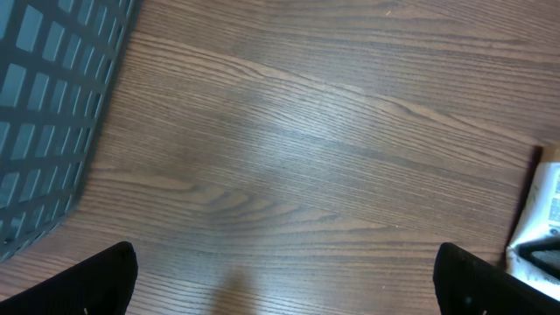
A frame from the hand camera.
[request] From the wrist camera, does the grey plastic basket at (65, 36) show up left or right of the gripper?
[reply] Left
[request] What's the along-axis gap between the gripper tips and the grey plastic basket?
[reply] 0.15 m
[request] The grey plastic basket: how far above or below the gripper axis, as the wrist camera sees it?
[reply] Up by 0.06 m
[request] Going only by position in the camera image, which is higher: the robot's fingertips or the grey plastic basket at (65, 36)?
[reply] The grey plastic basket at (65, 36)
